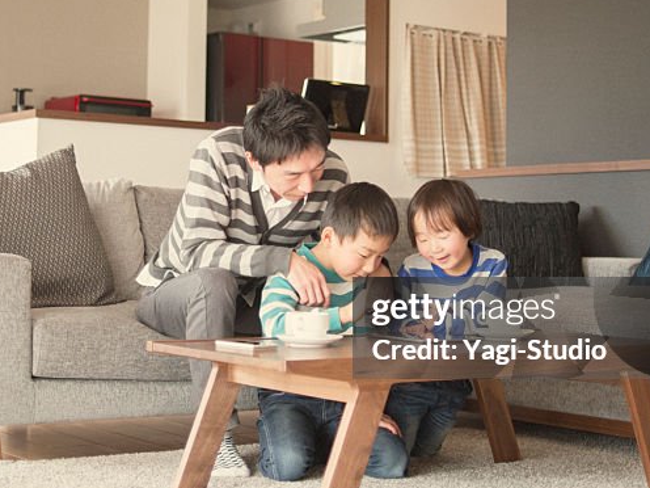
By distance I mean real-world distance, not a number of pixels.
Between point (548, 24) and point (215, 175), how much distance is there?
332 centimetres

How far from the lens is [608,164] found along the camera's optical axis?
16.9 ft

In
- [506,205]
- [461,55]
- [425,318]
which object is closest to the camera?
[425,318]

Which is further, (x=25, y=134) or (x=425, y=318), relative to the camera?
(x=25, y=134)

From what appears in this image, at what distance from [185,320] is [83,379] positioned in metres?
0.31

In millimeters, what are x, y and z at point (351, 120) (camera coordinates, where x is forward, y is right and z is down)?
(7127, 148, -689)

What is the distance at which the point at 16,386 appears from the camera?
3100 millimetres

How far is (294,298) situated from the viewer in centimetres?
276

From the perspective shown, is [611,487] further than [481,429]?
No

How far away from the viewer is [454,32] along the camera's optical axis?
7.32 meters

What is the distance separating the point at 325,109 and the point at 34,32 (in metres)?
2.35

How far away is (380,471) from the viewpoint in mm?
2978

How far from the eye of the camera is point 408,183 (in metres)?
7.20

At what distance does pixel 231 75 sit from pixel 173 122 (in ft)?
8.68

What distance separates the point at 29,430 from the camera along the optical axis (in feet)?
12.4

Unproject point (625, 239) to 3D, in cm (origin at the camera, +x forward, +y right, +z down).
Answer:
(506, 116, -2)

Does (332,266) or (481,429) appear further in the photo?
(481,429)

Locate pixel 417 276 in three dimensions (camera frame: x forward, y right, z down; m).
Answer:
(2.95, 0.21, 0.07)

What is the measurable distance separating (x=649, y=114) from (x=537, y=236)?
117cm

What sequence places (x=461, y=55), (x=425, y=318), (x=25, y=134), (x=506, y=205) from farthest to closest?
(x=461, y=55) > (x=25, y=134) > (x=506, y=205) > (x=425, y=318)

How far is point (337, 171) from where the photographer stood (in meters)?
3.37

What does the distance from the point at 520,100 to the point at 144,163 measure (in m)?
1.86

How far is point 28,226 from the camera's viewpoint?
3529mm
